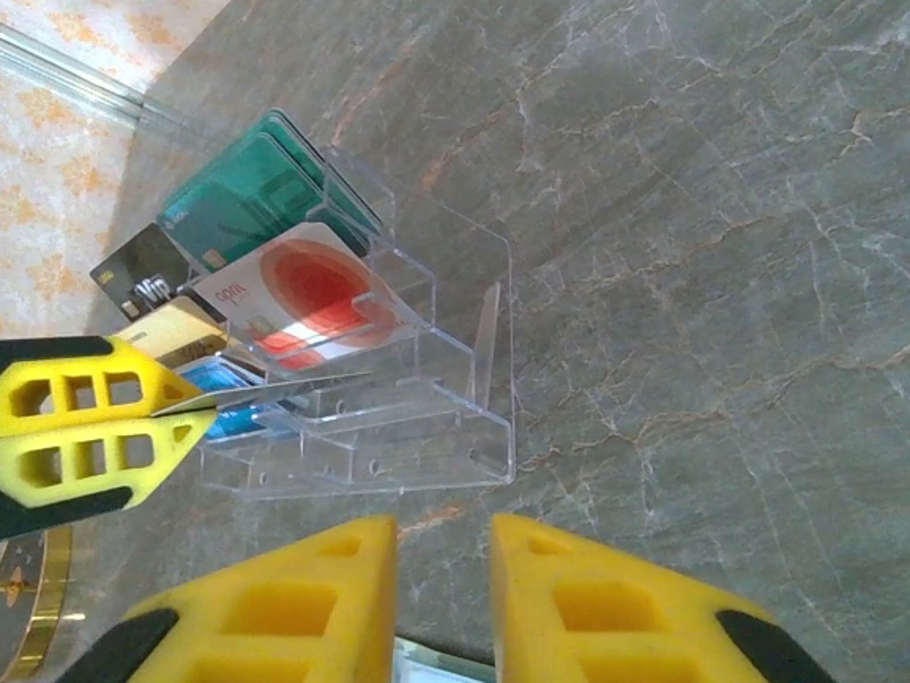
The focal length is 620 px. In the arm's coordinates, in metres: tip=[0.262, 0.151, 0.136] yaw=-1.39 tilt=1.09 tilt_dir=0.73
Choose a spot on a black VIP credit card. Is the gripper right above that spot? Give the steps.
Black VIP credit card: pixel (144, 273)
Going straight down, the gripper lands at: (752, 557)
Error right in the image ≈ -0.224 m
Error up in the image ≈ 0.131 m
Image right, in the arm's axes = (cos(yaw), sin(yaw)) = (cos(-1.39), sin(-1.39)) = (0.180, -0.984)
Image up, in the arm's axes = (-sin(yaw), cos(yaw)) = (0.984, 0.180)
Move = error right * image right + error up * image up = -0.224 * (0.180, -0.984) + 0.131 * (0.984, 0.180) = (0.089, 0.244) m
New position = tip + move = (0.262, 0.151) + (0.089, 0.244) = (0.351, 0.395) m
Distance to move = sqrt(0.089^2 + 0.244^2) = 0.260 m
Lined up (within 0.02 m)? 0.260 >= 0.02, so no
